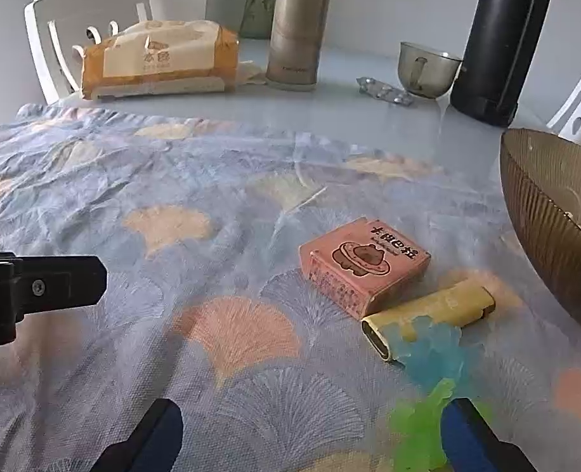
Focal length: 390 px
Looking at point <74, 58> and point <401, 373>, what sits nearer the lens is point <401, 373>.
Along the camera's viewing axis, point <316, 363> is 0.159m out.
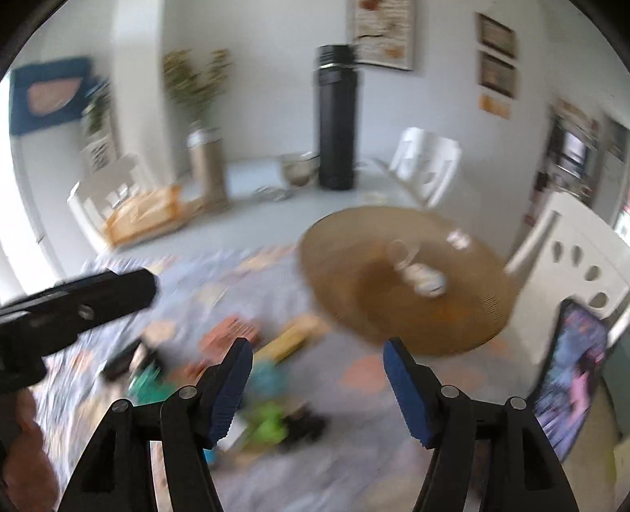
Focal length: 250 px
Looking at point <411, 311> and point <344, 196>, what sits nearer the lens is point <411, 311>.
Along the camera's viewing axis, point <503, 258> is 1.397m out.
